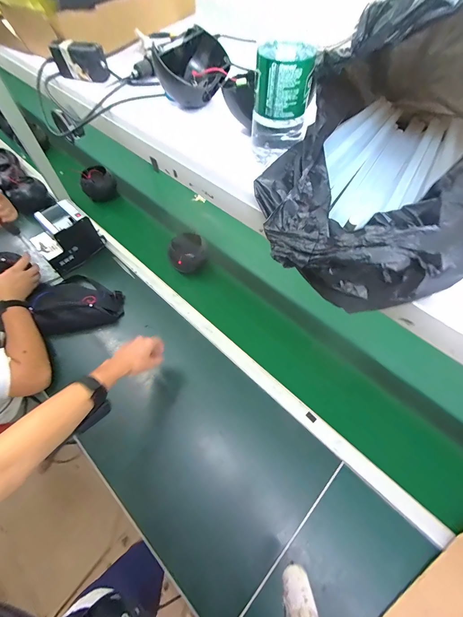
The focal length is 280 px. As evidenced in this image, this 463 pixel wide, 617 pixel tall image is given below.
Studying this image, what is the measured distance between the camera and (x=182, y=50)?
0.445m

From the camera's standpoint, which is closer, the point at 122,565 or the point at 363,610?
the point at 363,610

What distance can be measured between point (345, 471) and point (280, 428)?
184mm

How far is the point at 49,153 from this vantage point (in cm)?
129.1

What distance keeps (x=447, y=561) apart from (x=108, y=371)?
0.743 meters

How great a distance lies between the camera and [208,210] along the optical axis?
1200 millimetres

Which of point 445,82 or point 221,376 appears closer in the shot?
point 445,82

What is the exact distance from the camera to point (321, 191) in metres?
0.308

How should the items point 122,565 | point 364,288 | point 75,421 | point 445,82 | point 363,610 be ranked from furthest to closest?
point 122,565
point 363,610
point 75,421
point 445,82
point 364,288

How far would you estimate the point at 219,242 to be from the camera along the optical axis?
1255 millimetres

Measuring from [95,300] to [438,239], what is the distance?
79.4 cm

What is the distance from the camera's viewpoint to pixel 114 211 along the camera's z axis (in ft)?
3.884

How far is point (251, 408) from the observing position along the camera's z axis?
78.9 centimetres

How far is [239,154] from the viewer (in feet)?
2.318

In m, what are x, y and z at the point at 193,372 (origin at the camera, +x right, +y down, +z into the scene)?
(-0.109, 0.182, 0.799)

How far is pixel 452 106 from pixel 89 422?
0.725m

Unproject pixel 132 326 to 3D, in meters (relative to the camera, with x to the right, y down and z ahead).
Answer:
(-0.293, 0.054, 0.825)

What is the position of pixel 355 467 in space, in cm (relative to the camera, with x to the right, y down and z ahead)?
(27.3, 35.1, 61.7)

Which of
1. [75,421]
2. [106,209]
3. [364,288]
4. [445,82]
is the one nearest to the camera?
[364,288]

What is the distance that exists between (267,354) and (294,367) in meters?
0.088

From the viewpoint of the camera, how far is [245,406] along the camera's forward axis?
792 millimetres

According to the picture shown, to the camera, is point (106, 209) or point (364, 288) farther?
point (106, 209)

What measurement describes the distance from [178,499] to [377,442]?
0.493 m
